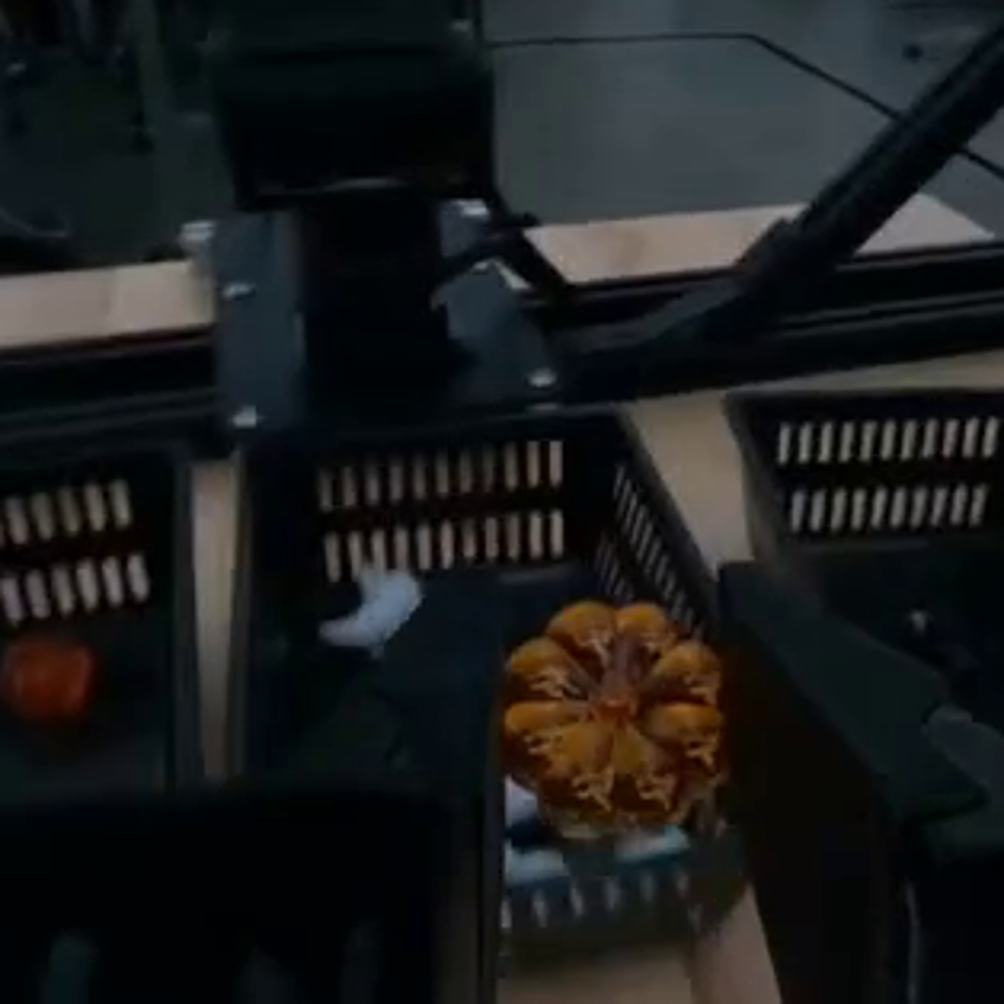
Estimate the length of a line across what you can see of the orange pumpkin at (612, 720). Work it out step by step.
Actual size ≈ 2.2 cm
Edge pixels: (612, 609), (612, 829)
Size in the image = 829 - 609 = 220 px
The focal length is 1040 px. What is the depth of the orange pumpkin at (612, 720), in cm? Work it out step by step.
Distance = focal length · actual size / size in the image = 1040 · 2.2 / 220 = 10.4 cm
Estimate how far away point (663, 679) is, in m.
0.103
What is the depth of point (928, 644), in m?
0.303
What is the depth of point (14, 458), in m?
0.287
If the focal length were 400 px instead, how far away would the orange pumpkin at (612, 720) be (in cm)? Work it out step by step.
Distance = focal length · actual size / size in the image = 400 · 2.2 / 220 = 4.0 cm
